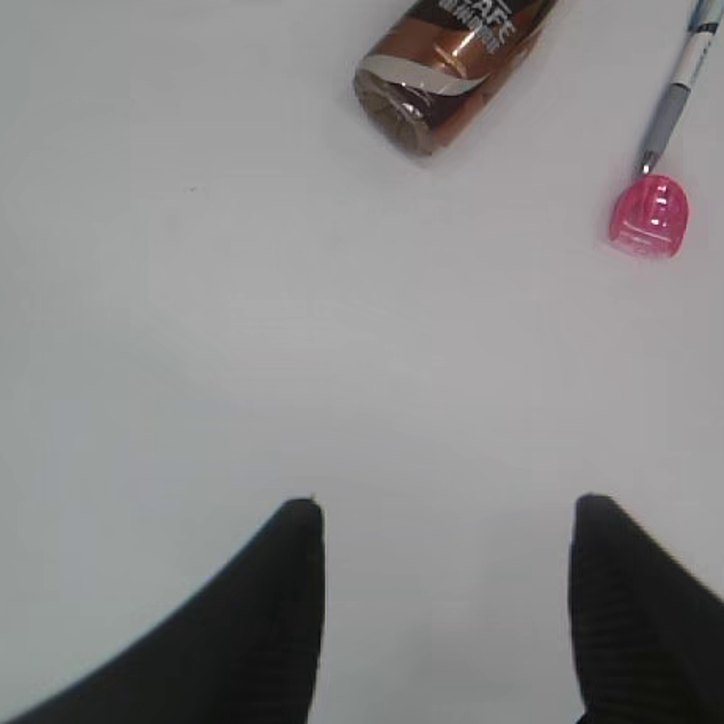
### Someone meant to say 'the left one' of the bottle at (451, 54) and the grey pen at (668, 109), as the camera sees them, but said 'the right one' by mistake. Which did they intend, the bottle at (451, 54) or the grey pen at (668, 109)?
the bottle

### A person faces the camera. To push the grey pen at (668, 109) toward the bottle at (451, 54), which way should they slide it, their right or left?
right

